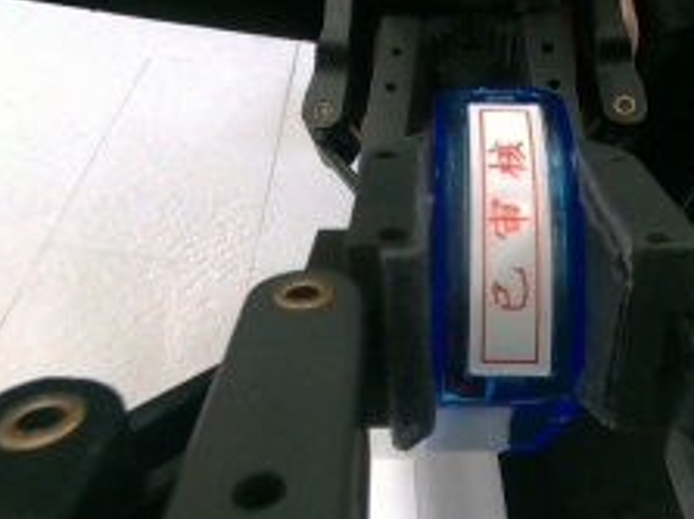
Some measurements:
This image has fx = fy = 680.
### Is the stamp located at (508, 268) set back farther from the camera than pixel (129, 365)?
No.

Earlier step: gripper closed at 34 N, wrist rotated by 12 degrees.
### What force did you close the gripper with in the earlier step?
34 N

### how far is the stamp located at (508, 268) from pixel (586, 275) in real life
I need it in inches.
0.5 inches.

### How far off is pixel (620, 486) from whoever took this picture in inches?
10.3 inches.

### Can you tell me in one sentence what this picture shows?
It shows a dark gripper holding a translucent blue object with a white label bearing red Chinese characters, above a pale surface.

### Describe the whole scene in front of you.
My dark gripper is closed around a translucent blue object that has a white label with a red border and red Chinese characters. Dark linkages with brass-coloured rings at their joints are visible around it. Below is a pale surface with thin lines running across it, and the upper edge of the view is dark.

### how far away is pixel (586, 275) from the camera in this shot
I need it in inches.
3.8 inches.

